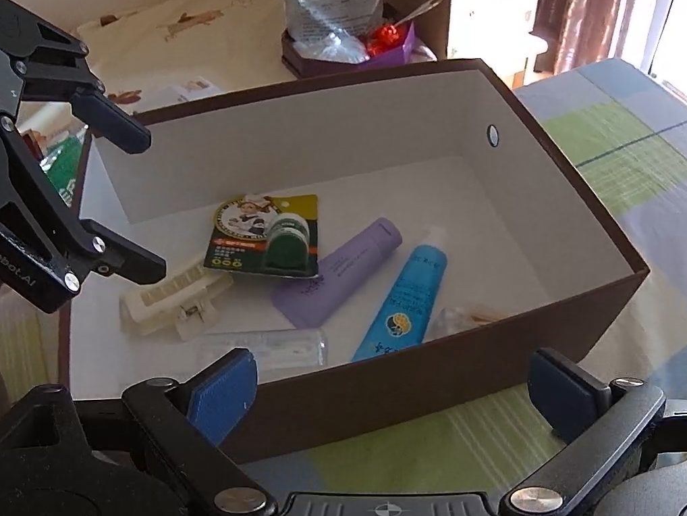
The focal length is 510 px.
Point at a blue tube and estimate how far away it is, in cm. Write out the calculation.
Location: (401, 319)
Edges: (390, 291), (430, 314)
Size in pixels = sqrt((430 - 390)^2 + (314 - 291)^2) = 46 px
Actual size ≈ 3.5 cm
Distance = focal length * actual size / size in pixels = 510 * 3.5 / 46 = 38.8 cm
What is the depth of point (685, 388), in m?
0.348
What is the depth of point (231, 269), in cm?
37.0
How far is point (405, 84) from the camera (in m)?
0.422
